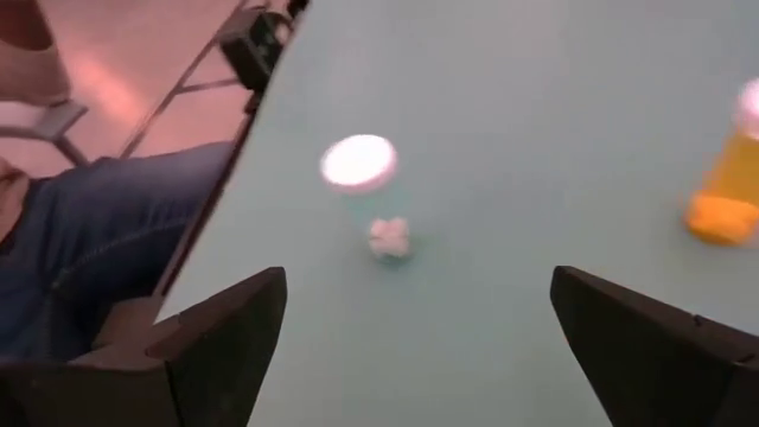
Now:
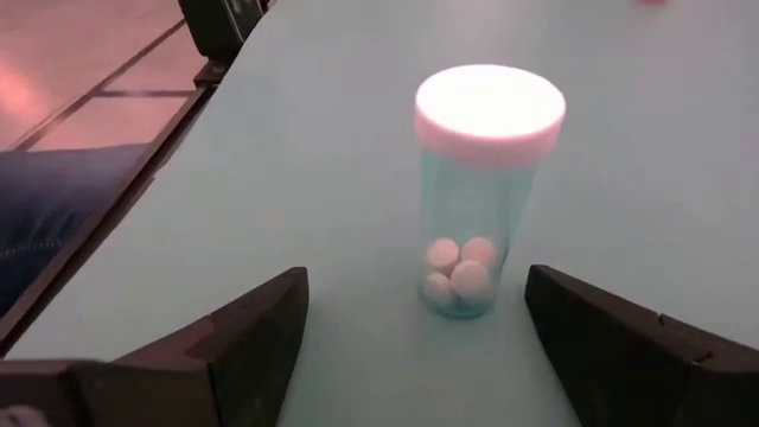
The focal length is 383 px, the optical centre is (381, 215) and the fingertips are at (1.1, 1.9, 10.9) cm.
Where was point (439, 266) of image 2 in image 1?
[377, 235]
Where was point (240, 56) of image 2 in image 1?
[269, 89]
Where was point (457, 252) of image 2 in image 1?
[387, 225]
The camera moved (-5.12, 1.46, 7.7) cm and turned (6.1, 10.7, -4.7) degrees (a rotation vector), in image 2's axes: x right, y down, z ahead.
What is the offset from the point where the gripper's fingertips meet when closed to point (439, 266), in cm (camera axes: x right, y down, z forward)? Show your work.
Same point in image 1: (377, 235)
Lens distortion: small
Without the rotation = (377, 235) rotated by (-6.1, -10.7, 4.7) degrees = (301, 274)
Disparity in x = 301 - 439 = -138 px
Pixels from centre = 301 - 381 = -80 px
Depth = (focal length * move right - pixels from centre * move ahead) / disparity = (383 * (-5.12) - (-80) * 7.7) / (-138) = (-1960.96 - (-616)) / (-138) = -1344.96 / (-138) = 9.7 cm
Right of the camera = (x - centre x) * depth / focal length = (439 - 381) * 9.7 / 383 = 1.5 cm
Down from the camera = (y - centre y) * depth / focal length = (266 - 215) * 9.7 / 383 = 1.3 cm
Offset = (right, down, depth) - fingertips = (1.5, 1.3, 9.7) - (1.1, 1.9, 10.9) = (0.4, -0.6, -1.2) cm
Between the fingers? yes
